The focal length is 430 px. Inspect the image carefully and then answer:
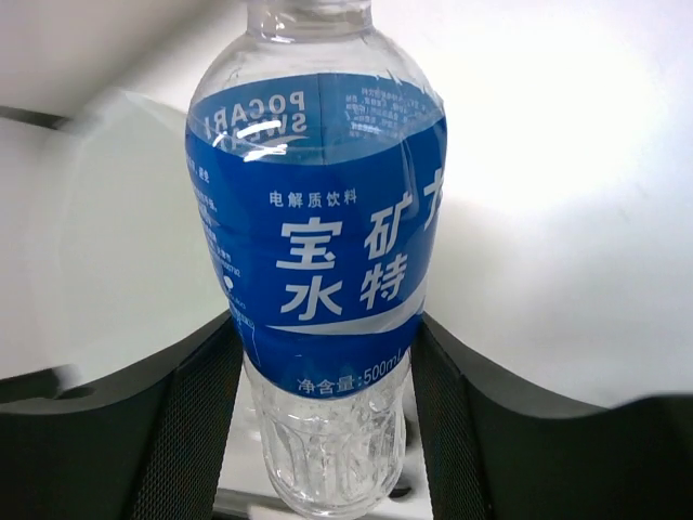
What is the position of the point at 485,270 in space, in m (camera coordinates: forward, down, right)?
(0.439, 0.004, 0.144)

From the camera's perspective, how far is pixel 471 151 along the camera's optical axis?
1.455 ft

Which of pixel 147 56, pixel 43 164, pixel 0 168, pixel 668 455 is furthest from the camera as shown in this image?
pixel 43 164

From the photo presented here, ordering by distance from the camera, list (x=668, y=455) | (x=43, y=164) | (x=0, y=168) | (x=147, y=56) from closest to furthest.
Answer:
(x=668, y=455), (x=147, y=56), (x=0, y=168), (x=43, y=164)

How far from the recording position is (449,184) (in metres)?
0.46

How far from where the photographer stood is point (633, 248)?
1.207ft

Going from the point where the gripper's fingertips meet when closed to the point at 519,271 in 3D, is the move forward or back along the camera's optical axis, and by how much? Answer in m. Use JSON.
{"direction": "forward", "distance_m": 0.271}

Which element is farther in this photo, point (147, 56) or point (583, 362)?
point (147, 56)

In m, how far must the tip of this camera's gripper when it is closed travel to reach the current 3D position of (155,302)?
0.27

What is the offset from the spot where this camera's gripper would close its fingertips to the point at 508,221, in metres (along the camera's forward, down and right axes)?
(0.276, -0.062, 0.169)

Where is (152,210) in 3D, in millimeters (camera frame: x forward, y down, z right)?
(357, -47, -165)

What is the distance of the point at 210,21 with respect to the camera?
0.63m

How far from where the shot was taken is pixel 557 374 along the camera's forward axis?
0.40 meters

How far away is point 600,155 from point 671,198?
68 millimetres

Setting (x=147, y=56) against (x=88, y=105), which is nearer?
(x=147, y=56)

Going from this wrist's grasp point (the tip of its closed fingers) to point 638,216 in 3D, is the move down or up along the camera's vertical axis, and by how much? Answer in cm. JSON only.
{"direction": "up", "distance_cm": 6.0}

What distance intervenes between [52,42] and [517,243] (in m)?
0.73

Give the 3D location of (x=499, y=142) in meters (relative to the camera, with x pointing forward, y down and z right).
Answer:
(0.427, -0.126, 0.155)

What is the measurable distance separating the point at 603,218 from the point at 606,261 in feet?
0.13

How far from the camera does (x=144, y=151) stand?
319mm

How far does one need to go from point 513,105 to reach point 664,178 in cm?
14.8

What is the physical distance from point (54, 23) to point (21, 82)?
7.63 inches

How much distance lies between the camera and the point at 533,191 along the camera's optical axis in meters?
0.41

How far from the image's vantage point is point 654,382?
0.36m

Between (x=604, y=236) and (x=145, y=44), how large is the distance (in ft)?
2.34

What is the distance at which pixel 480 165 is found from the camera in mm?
439

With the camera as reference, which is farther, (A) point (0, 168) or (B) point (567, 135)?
(A) point (0, 168)
